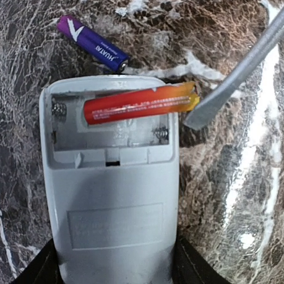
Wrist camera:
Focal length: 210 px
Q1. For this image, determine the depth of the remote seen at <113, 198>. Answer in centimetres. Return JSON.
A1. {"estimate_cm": 7.8}

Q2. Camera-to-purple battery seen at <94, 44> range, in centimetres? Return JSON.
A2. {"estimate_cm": 9.0}

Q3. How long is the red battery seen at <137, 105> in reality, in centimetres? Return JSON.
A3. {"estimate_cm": 4.3}

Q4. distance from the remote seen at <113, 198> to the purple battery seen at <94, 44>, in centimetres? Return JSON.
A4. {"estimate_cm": 6.7}

